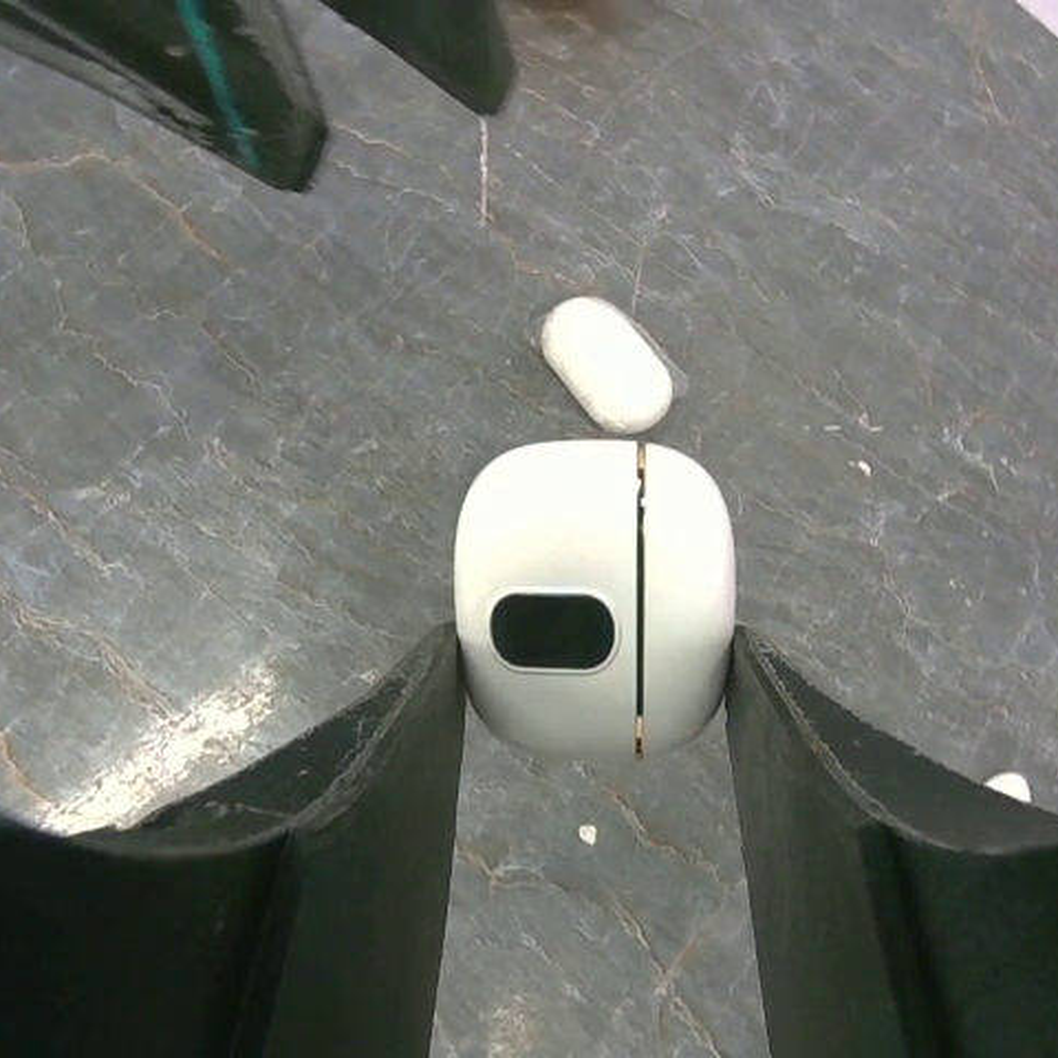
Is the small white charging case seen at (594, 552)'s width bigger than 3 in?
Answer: no
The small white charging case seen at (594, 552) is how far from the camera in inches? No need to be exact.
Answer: The range from the camera to the small white charging case seen at (594, 552) is 5 in.
